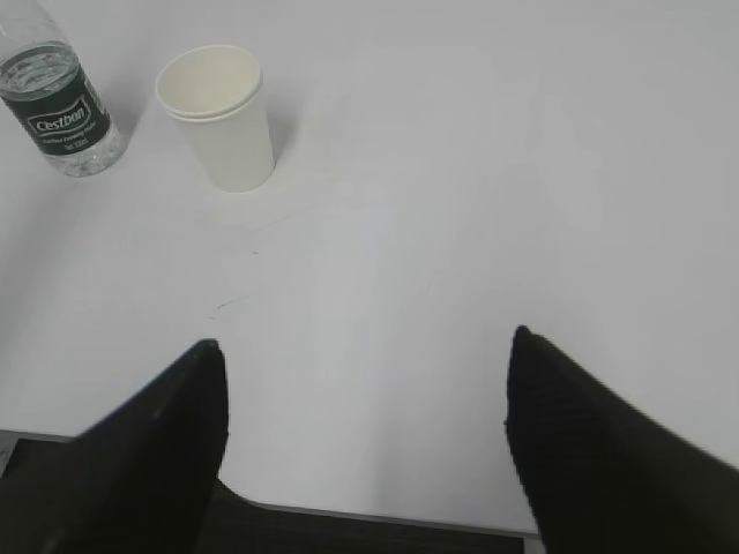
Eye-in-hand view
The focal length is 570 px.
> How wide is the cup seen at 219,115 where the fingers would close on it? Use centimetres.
5.9 centimetres.
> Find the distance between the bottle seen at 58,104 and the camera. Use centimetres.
40.5 centimetres.
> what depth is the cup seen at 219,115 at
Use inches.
14.4 inches.
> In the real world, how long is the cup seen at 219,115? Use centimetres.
10.5 centimetres.
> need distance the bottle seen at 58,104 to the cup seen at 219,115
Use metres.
0.132 metres.
